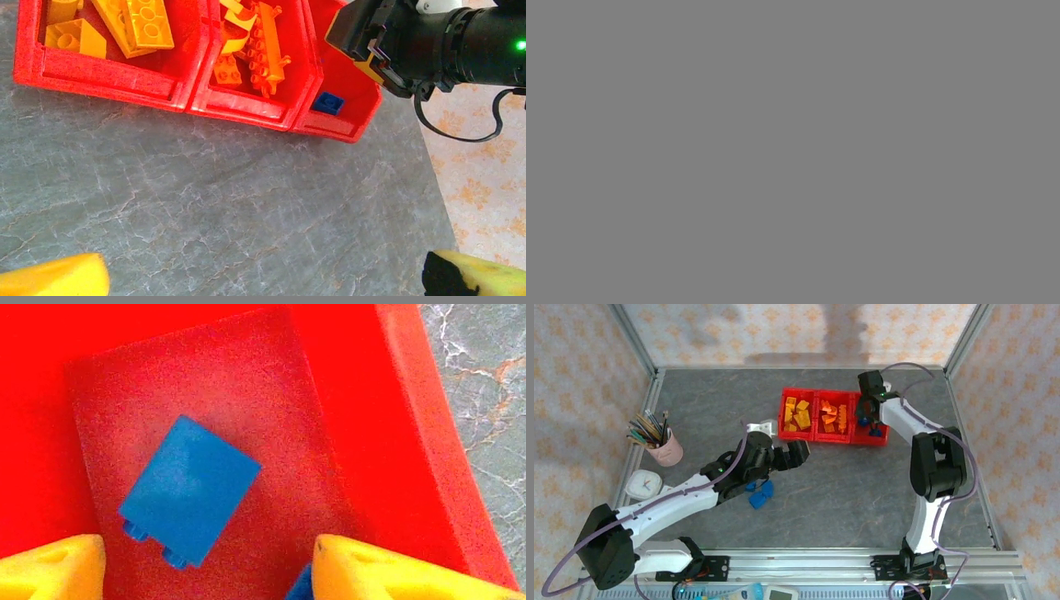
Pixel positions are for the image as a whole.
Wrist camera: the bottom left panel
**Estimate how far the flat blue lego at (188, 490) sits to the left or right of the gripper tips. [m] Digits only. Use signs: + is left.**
+0.007

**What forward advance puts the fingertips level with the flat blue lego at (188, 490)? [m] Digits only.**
0.042

